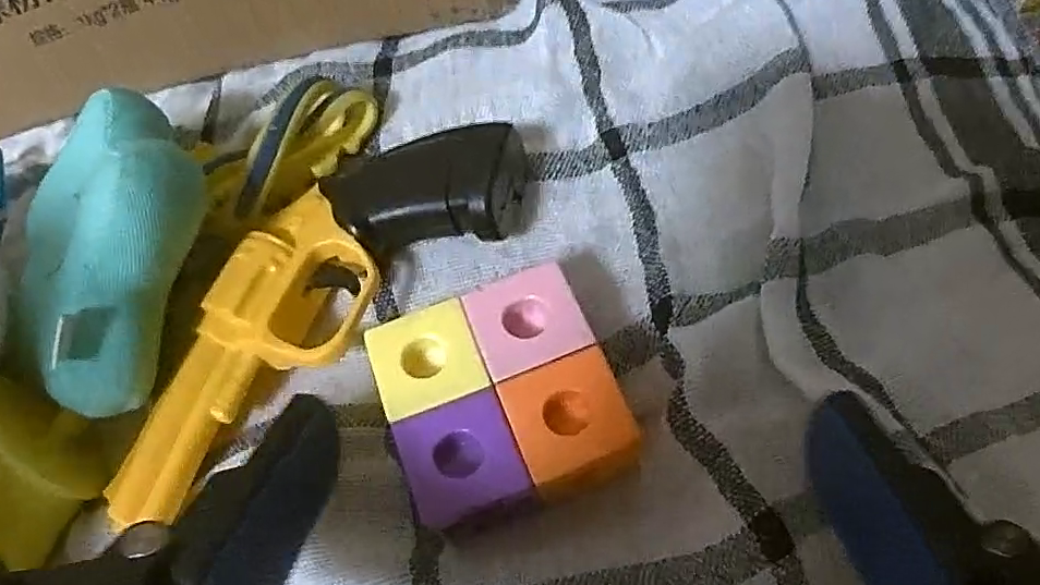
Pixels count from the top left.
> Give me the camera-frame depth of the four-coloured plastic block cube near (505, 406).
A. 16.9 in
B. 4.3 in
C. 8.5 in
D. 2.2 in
B. 4.3 in
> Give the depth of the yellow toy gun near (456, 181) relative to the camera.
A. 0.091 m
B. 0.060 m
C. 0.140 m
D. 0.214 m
C. 0.140 m
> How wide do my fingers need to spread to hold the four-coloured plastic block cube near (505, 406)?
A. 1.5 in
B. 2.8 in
A. 1.5 in
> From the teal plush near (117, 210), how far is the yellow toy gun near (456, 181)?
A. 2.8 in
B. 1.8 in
A. 2.8 in
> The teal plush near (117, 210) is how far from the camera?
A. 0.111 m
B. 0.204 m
A. 0.111 m
